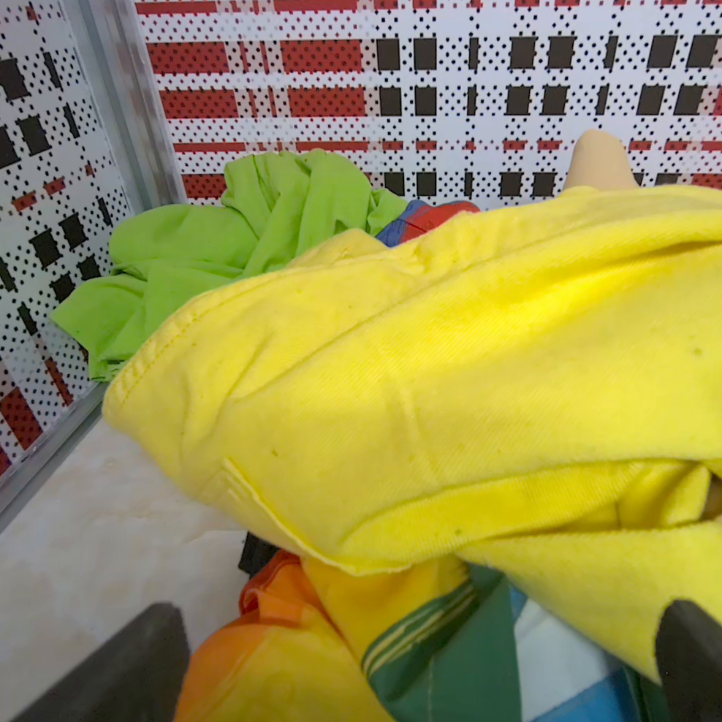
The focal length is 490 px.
The side of the image the green cloth at <294, 198> must move toward to reach the yellow cloth at <494, 393> is the right.
the depth move for the yellow cloth at <494, 393> to reach the green cloth at <294, 198>, relative to the camera, is farther
Considering only the image's vertical axis, the way the green cloth at <294, 198> lies from the yellow cloth at <494, 393> is up.
